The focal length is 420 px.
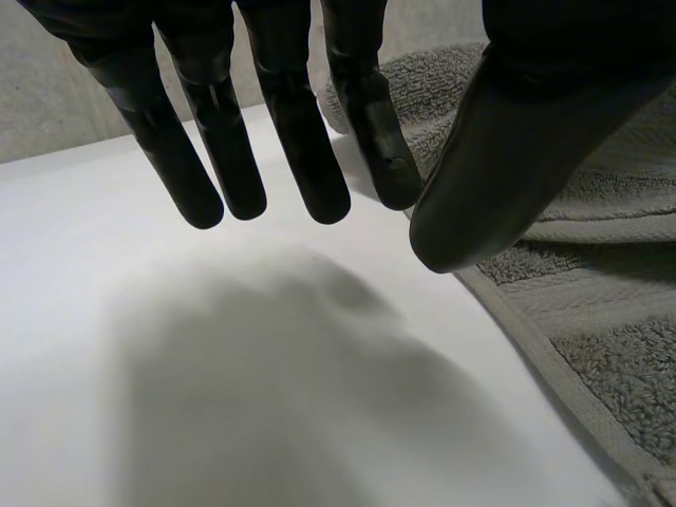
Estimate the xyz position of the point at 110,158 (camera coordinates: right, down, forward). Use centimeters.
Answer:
(-29.7, -12.7, 53.4)

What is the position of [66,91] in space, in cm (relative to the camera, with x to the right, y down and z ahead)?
(-38.0, -23.1, 57.2)

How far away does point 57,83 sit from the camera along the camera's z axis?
1.850 feet

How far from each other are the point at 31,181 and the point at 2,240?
15.3 cm

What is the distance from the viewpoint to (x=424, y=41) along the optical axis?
35.75 inches

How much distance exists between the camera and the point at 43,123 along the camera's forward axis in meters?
0.569

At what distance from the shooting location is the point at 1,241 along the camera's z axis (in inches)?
14.24

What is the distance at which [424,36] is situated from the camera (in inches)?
35.55

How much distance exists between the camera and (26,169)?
523 mm

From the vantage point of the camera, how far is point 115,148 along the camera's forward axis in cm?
57.1

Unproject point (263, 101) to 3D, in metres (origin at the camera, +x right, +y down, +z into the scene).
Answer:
(-0.135, -0.277, 0.739)

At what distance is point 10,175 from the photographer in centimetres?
50.7

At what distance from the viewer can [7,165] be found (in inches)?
21.38
